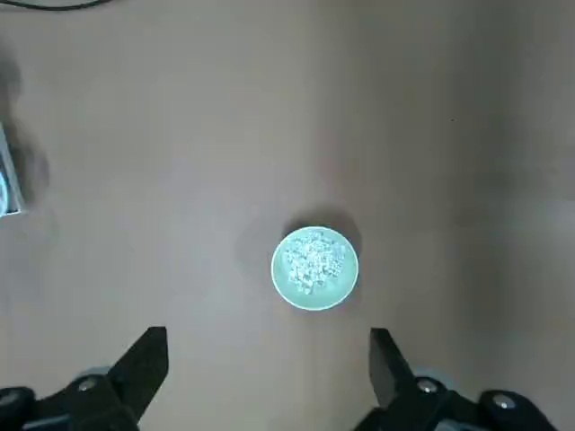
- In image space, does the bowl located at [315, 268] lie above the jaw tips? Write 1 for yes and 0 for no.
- 1
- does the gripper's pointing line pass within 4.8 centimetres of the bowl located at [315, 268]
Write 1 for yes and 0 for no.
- 0
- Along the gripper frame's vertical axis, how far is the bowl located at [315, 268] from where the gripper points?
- down: 8.1 centimetres
